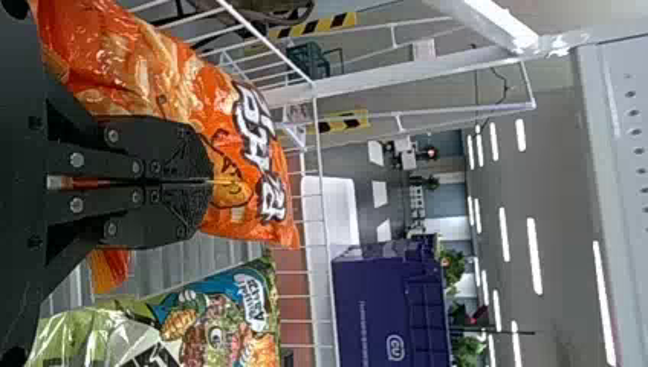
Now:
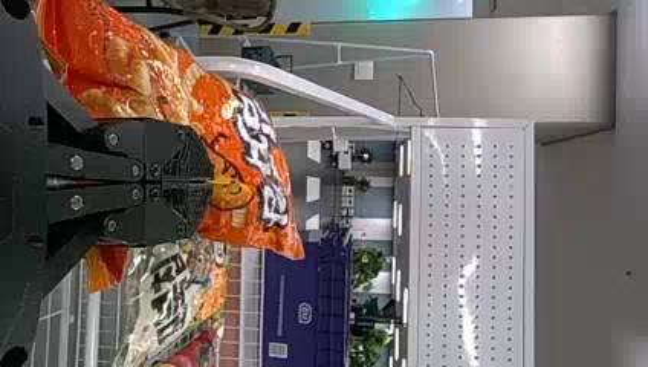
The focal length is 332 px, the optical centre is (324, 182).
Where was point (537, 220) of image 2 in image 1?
out of view
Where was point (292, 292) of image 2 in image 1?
[376, 323]
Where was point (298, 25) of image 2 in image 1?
[344, 16]
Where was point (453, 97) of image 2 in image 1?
[540, 60]
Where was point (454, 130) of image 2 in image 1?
out of view
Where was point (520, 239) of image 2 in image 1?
out of view
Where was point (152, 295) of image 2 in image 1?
out of view
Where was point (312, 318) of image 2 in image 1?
[405, 354]
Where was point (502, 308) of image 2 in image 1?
out of view
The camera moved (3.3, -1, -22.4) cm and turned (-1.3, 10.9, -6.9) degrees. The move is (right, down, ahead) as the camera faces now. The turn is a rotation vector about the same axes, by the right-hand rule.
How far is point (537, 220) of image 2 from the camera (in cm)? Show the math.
Same point in image 1: out of view, so can't triangulate
Depth ≈ 280.3 cm
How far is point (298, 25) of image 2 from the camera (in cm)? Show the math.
Same point in image 1: (344, 16)
Lens distortion: small
Without the rotation = (344, 16) rotated by (1.3, -10.9, 6.9) degrees = (301, 6)
Shift in y = 6 − 25 = -19 px
Pixels from centre = 6 − 182 = -176 px
Depth = (focal length × move down − pixels from centre × move ahead) ÷ shift = (332 × (-1) − (-176) × (-22.4)) ÷ (-19) = (-332 − 3942.4) ÷ (-19) = -4274.4 ÷ (-19) = 225.0 cm
